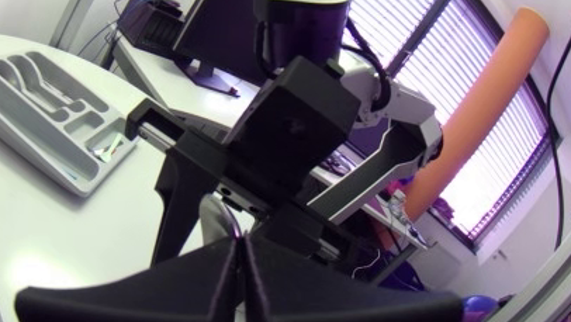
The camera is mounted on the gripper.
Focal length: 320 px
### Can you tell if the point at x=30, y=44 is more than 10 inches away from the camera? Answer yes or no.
Yes.

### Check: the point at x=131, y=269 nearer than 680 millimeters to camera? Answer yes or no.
Yes.

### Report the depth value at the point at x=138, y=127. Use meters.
0.166 meters.

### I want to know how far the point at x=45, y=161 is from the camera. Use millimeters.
375 millimeters.

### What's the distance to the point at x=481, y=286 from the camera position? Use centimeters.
297.7 centimeters.

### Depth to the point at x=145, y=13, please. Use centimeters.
116.0 centimeters.

